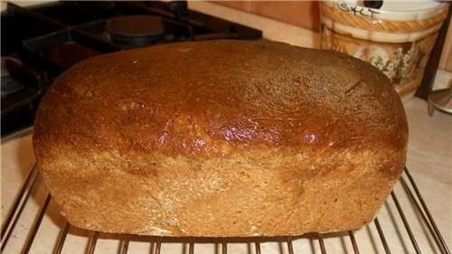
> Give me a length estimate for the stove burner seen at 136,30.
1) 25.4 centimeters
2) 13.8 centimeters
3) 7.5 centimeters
3
